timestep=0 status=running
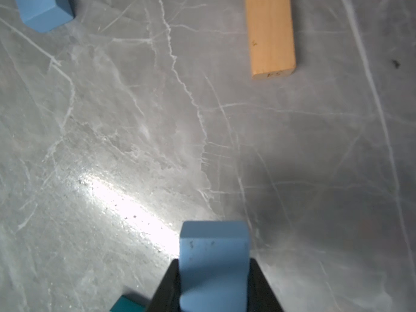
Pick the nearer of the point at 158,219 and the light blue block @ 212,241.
the light blue block @ 212,241
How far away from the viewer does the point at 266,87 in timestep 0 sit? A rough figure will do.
roughly 134 mm
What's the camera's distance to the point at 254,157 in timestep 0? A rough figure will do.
roughly 137 mm
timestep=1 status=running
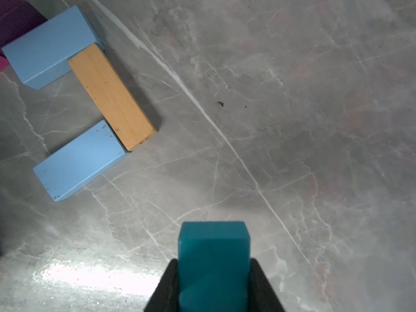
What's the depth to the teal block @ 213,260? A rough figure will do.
roughly 78 mm
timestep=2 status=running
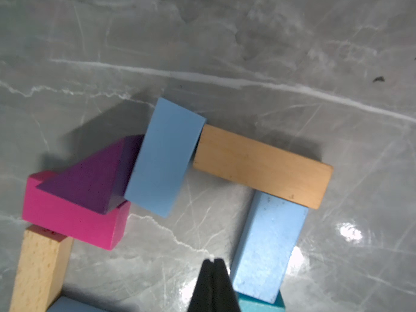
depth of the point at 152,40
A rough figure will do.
roughly 125 mm
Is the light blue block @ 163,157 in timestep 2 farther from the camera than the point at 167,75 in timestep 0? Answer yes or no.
no
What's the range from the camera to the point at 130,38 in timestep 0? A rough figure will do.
roughly 142 mm
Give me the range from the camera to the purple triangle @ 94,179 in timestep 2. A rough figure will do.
roughly 105 mm
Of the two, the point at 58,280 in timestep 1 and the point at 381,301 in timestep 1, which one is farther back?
the point at 381,301 in timestep 1
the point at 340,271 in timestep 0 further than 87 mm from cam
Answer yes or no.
yes
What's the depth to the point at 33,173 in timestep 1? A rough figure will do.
roughly 157 mm
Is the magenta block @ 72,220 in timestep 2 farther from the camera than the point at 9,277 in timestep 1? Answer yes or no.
no
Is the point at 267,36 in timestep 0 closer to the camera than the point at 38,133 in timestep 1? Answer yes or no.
yes
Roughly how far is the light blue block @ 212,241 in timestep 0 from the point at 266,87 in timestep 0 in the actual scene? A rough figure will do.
roughly 99 mm
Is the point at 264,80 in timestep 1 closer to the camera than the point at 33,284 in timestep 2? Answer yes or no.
no
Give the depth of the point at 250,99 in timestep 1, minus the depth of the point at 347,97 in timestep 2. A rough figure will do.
53 mm
